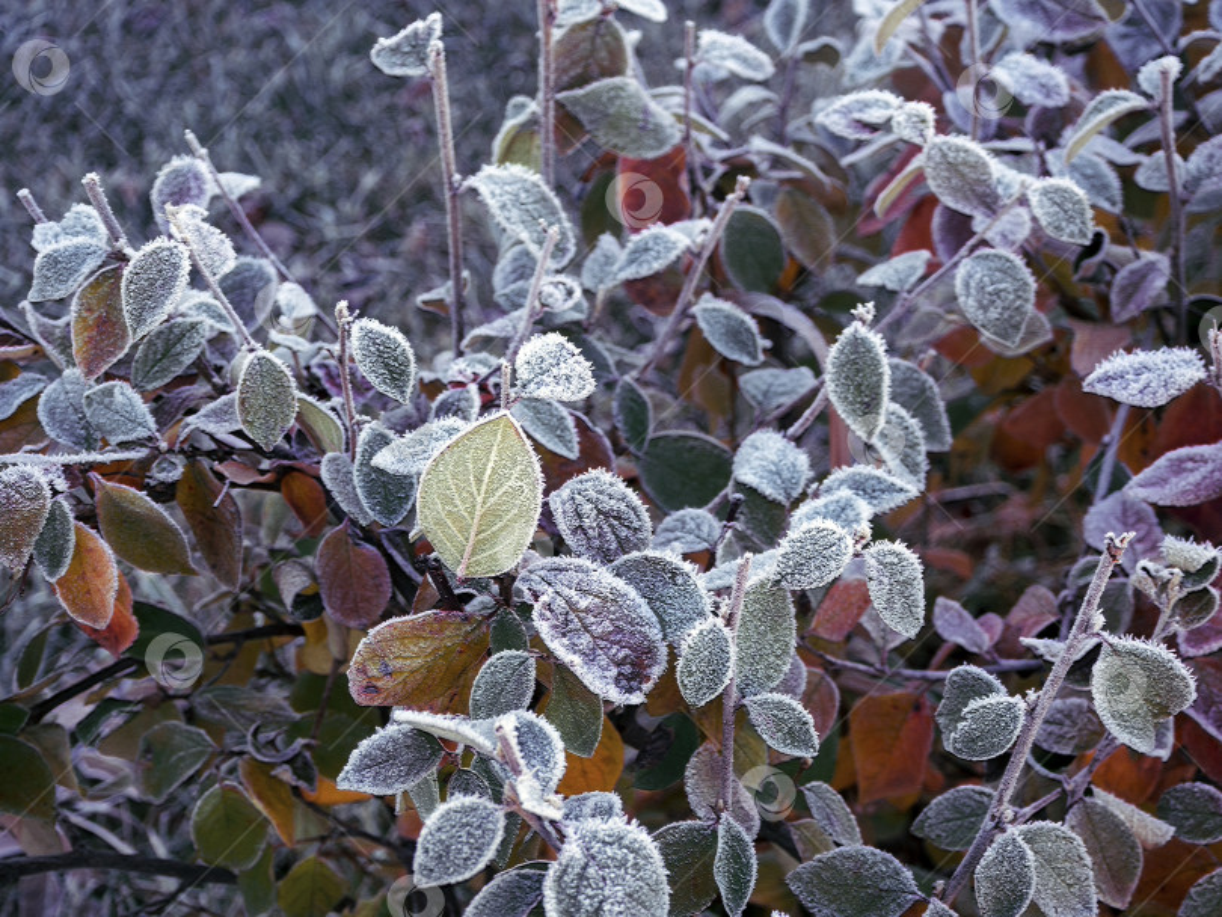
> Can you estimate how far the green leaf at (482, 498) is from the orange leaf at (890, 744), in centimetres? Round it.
about 22 centimetres
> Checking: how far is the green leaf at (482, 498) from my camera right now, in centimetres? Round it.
about 46 centimetres
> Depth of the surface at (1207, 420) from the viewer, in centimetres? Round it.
about 63 centimetres
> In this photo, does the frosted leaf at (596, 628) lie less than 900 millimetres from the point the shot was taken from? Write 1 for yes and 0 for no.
1
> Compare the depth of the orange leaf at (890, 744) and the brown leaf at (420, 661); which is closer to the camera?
the brown leaf
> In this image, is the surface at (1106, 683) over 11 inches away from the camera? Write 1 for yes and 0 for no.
1
